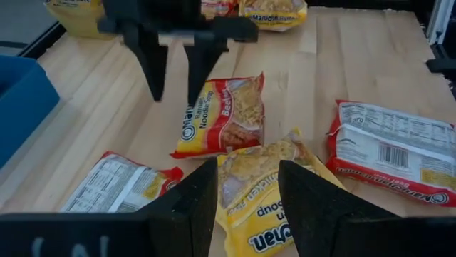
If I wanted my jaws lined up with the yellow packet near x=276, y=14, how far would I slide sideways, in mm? 74 mm to the right, approximately.
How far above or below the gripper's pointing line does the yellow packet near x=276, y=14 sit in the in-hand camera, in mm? Moving 112 mm up aligns it.
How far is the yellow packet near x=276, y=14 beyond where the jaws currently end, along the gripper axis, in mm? Around 373 mm forward.
